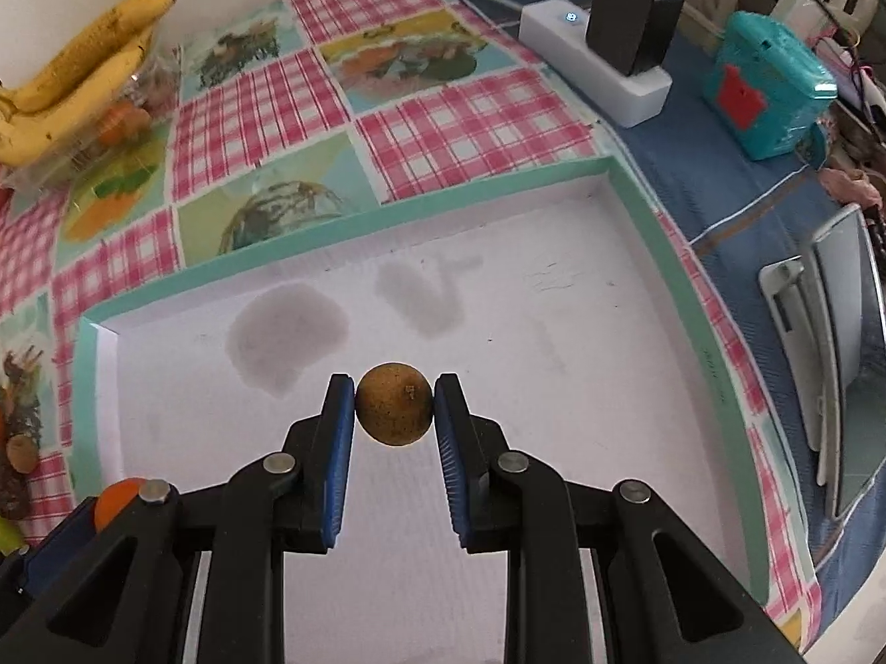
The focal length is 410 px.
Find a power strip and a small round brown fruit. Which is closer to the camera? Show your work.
Power strip: at (582, 60), depth ≈ 21.6 cm
Small round brown fruit: at (394, 413), depth ≈ 12.1 cm
Depths: 12.1 < 21.6
Answer: small round brown fruit
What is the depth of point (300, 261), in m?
0.19
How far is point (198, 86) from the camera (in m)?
0.30
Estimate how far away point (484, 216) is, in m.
0.19
